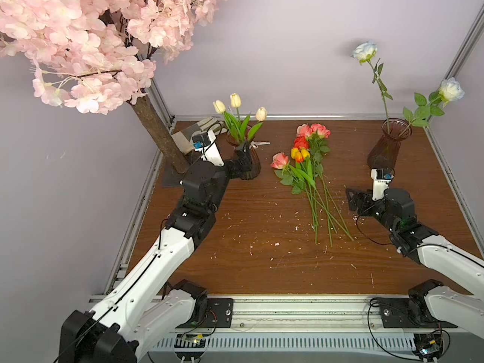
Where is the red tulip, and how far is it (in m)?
(301, 142), 1.078 m
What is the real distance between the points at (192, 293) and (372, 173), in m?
0.568
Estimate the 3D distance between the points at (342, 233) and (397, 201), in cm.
29.0
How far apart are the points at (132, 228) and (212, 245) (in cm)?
33.2
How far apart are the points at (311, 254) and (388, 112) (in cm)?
52.9
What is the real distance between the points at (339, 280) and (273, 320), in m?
0.218
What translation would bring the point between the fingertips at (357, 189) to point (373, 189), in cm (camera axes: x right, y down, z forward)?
2.0, -1.9, -9.7
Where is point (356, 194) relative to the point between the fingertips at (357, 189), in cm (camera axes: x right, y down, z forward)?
-2.8, -0.6, -9.7
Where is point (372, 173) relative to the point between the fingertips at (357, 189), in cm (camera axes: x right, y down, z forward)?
2.4, -6.1, -7.8
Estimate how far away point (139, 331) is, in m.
0.489
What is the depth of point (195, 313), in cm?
65.8
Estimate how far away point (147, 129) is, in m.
0.858
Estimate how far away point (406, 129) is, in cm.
91.1
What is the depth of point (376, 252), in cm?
85.9
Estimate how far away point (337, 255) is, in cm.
85.5
